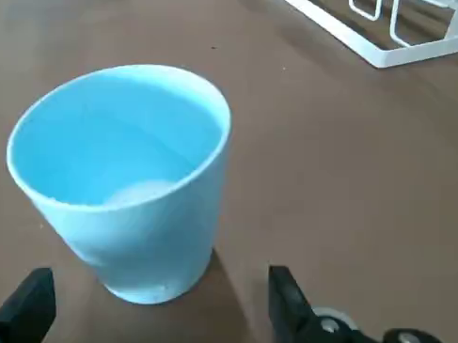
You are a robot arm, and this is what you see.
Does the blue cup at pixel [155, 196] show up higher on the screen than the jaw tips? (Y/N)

Y.

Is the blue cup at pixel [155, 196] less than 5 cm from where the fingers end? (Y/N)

N.

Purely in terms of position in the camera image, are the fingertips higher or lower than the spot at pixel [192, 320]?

Higher.

